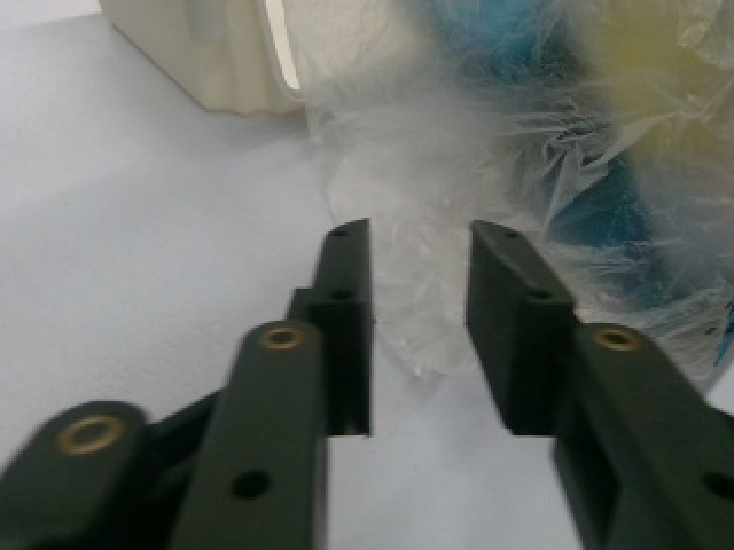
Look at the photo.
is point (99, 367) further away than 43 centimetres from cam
nope
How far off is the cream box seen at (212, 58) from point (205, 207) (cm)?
8.2 centimetres
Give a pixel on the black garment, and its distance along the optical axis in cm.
not visible
